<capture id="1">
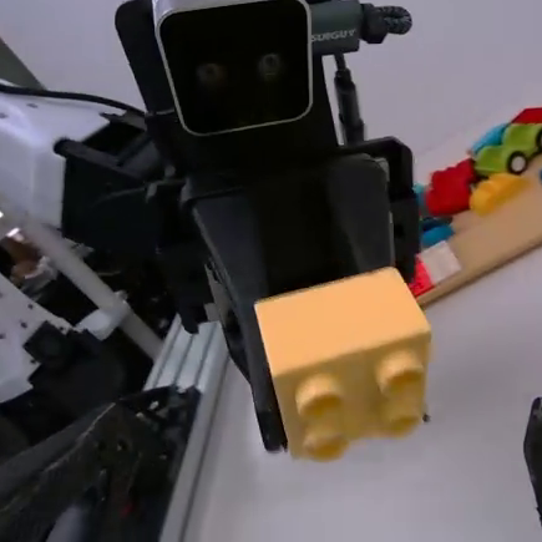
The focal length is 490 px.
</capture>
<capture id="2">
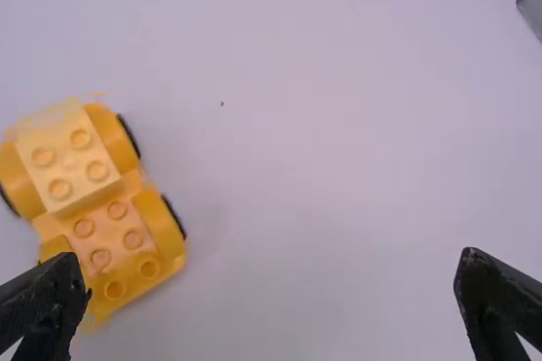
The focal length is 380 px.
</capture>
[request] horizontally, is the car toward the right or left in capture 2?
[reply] left
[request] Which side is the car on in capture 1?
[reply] right
